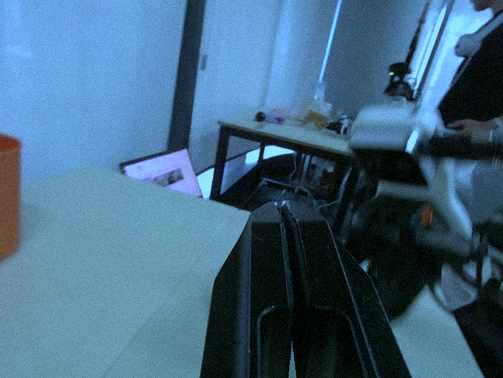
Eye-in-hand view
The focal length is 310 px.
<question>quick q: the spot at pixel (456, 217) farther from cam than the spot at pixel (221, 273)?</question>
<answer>yep</answer>
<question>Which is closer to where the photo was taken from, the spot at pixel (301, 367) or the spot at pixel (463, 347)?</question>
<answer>spot at pixel (301, 367)</answer>
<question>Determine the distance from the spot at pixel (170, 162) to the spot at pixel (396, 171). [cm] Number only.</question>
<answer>89.1</answer>
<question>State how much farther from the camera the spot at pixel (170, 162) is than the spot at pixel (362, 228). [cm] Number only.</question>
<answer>79.3</answer>
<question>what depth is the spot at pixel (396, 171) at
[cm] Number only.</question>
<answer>18.6</answer>
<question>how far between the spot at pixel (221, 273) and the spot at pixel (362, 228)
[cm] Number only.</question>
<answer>16.5</answer>
